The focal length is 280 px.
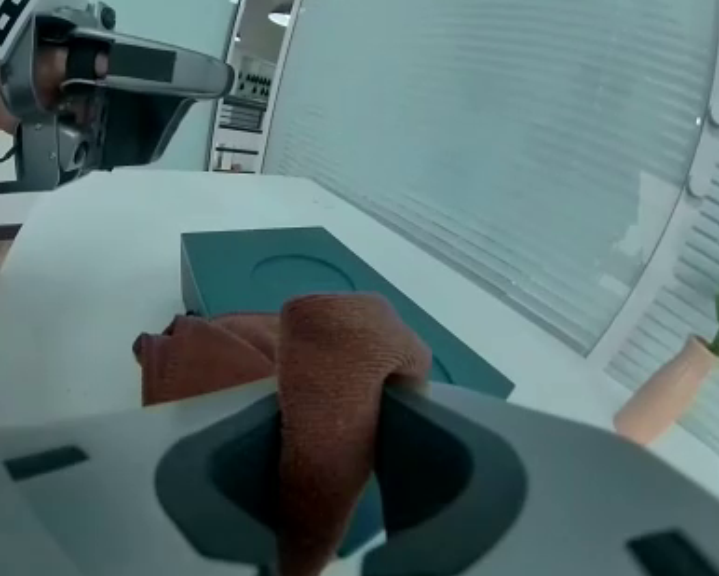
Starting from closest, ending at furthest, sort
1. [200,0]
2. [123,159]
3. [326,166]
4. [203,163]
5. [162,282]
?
[123,159] → [162,282] → [326,166] → [200,0] → [203,163]

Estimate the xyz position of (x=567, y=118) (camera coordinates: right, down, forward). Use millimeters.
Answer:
(300, -225, 300)

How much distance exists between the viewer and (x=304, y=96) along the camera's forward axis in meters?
0.73

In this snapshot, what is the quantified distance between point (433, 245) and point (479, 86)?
29.8 cm

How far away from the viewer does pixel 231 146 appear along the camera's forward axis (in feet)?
6.04

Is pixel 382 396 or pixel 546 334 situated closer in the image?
pixel 382 396

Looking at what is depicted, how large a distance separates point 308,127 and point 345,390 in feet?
2.77

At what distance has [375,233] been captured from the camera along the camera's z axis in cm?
53.4

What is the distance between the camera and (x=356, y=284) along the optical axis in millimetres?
224

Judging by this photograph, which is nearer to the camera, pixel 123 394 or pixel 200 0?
pixel 123 394

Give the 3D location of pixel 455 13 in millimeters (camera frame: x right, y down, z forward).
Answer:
(187, -493, 354)

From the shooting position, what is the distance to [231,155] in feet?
6.51

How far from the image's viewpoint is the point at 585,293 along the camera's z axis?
1.131 feet

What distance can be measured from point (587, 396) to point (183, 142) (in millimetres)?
2076

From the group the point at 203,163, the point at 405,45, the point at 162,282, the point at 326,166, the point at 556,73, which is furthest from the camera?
the point at 203,163

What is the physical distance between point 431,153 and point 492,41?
22.8cm

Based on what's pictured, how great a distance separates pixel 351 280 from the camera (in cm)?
22.6

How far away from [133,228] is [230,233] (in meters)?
0.21

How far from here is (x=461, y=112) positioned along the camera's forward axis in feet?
1.36

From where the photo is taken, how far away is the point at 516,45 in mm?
308

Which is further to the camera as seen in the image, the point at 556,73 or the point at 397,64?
the point at 397,64

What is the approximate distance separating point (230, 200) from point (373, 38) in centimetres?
50.5

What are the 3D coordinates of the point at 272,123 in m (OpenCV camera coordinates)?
(-0.323, -0.598, 0.893)
